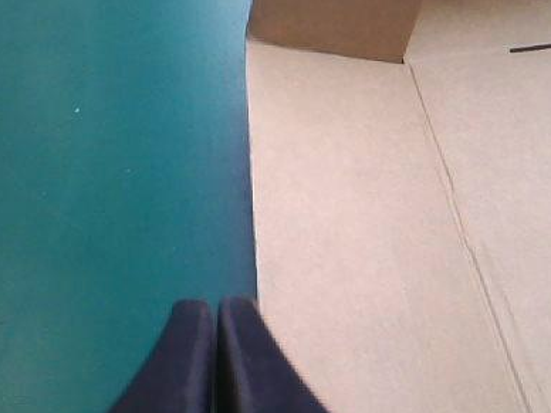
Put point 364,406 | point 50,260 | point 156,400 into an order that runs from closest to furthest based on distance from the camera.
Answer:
1. point 156,400
2. point 364,406
3. point 50,260

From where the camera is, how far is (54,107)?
0.422m

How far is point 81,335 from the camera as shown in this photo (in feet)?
1.012

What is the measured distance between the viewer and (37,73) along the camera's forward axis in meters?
0.449

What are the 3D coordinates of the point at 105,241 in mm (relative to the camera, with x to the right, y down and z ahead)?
(-84, 18, 345)

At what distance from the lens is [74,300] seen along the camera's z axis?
322mm

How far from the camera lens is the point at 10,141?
40.3 cm

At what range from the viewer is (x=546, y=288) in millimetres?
312

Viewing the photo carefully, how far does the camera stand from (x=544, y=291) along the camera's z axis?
0.311 meters

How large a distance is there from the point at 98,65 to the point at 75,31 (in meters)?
0.050

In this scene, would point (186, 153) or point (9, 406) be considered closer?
point (9, 406)

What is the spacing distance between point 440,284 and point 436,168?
70mm

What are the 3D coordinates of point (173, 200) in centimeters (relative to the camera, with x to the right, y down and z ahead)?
(-5.2, -0.3, 36.0)

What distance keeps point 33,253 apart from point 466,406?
0.683ft

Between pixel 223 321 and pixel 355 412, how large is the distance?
0.584ft

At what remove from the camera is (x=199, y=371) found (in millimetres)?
92

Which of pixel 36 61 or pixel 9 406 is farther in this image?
pixel 36 61

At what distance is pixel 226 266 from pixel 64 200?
0.331ft

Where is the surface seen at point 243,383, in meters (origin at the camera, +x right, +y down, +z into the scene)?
(-0.004, 0.022, 0.090)

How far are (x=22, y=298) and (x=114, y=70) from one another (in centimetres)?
17.9

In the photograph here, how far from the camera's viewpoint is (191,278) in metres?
0.326

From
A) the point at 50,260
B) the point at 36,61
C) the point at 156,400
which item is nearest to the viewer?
the point at 156,400

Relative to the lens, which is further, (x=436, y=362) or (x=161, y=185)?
(x=161, y=185)
